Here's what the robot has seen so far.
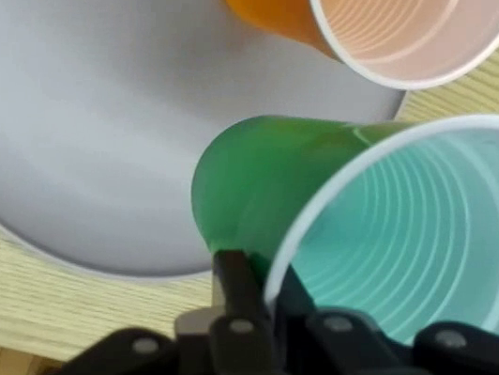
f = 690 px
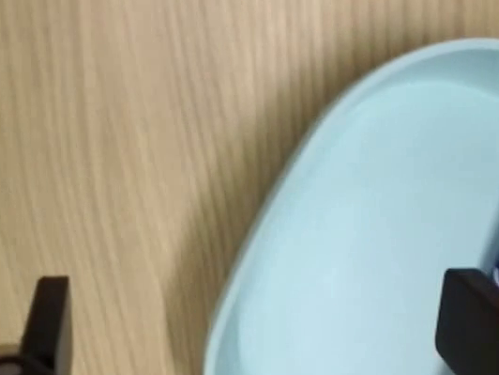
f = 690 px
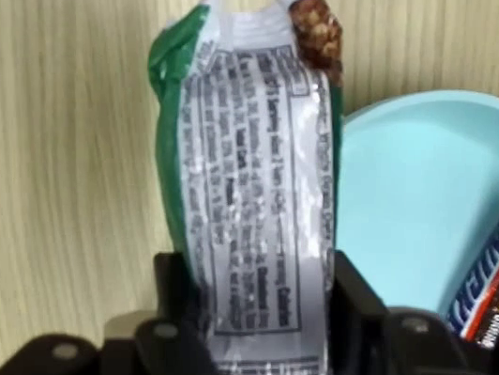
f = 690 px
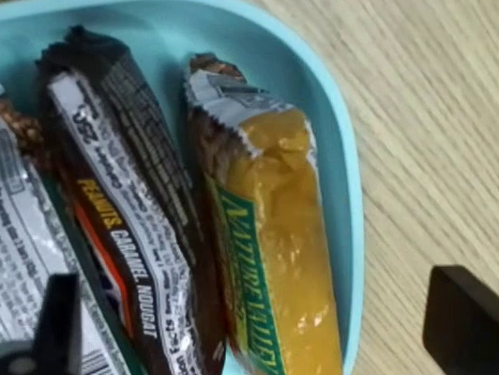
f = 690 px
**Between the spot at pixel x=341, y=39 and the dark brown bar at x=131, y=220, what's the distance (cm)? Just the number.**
8.6

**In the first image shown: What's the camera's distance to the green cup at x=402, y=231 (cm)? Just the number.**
23.6

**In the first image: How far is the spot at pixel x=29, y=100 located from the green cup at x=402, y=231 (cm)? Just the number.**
18.6

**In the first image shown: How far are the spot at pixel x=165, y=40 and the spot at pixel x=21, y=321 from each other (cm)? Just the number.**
16.6

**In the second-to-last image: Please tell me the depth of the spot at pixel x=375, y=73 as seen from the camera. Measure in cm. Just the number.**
26.6

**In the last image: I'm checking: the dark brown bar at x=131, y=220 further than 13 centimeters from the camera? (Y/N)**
Y

